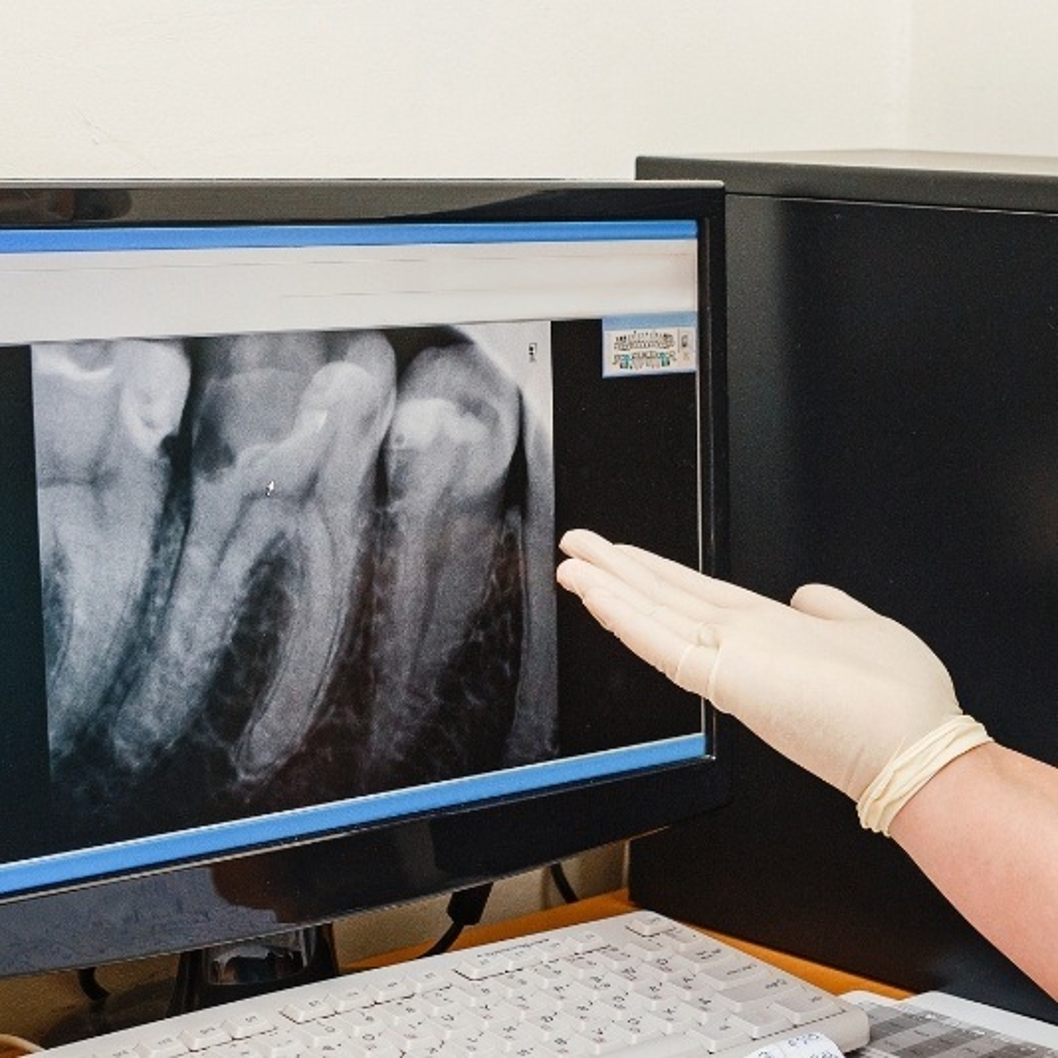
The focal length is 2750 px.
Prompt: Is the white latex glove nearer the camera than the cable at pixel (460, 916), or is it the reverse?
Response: The white latex glove is nearer the lens.

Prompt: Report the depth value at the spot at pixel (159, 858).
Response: Somewhere near 1.20 m.

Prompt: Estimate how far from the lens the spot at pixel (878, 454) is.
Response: Depth: 1.36 m.

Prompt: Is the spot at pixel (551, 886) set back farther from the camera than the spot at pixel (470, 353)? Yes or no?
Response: yes

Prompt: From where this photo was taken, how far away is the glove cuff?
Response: Depth: 1.13 m.

